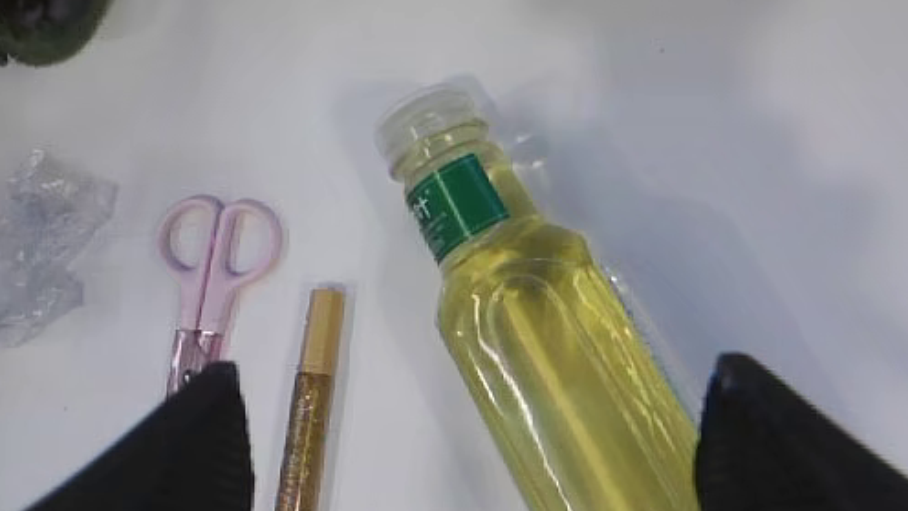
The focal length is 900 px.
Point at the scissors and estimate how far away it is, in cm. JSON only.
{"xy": [211, 282], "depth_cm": 36.4}
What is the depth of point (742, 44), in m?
0.352
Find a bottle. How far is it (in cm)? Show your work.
Position in the image: (586, 420)
Opposite edges: (483, 418), (642, 339)
Span in the image = √((642 − 483)² + (418 − 339)²) = 178 px
True span ≈ 5.7 cm
Distance from the camera = focal length × true span ÷ span in the image = 900 × 5.7 ÷ 178 = 28.8 cm
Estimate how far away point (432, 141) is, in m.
0.314
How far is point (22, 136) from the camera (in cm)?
39.9
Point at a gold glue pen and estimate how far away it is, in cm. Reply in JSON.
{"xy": [301, 475], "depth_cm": 33.6}
